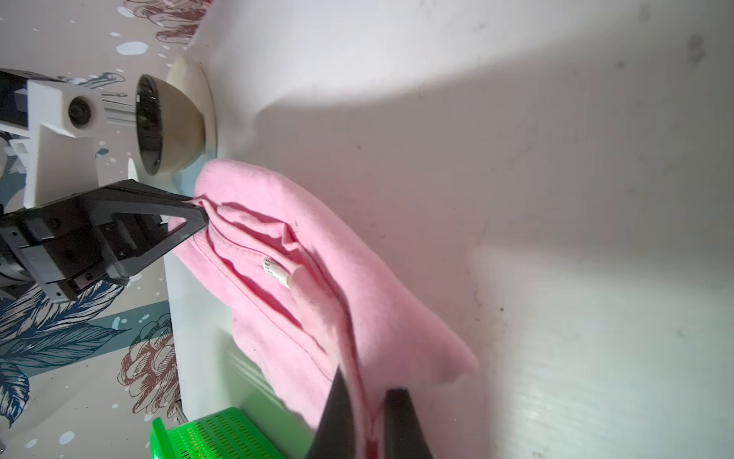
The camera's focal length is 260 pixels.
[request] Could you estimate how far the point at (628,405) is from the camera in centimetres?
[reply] I'd estimate 10.0 cm.
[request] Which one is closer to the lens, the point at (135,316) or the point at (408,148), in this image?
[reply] The point at (408,148), I think.
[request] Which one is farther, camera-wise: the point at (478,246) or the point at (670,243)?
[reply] The point at (478,246) lies farther out.
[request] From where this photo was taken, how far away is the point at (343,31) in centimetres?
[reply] Roughly 17.4 cm.
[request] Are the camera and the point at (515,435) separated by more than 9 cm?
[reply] yep
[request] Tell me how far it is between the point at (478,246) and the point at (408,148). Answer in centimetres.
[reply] ~6.4 cm
